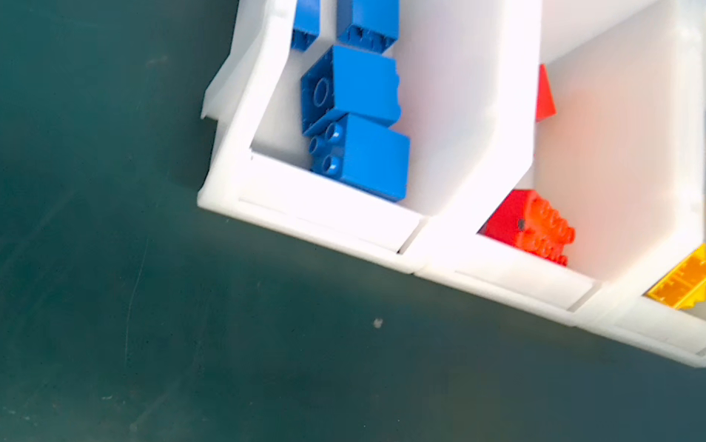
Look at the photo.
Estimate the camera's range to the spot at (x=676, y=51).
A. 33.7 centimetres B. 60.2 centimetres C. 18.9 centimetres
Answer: A.
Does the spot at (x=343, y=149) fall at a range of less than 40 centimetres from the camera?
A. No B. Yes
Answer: B.
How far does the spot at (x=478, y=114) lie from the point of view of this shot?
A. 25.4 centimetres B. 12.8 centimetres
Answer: A.
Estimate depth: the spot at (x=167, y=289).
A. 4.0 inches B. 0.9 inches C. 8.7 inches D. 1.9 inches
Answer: C.
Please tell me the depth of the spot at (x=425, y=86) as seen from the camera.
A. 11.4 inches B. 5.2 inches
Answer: A.
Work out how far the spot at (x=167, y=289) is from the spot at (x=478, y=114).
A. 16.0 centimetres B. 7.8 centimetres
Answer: A.
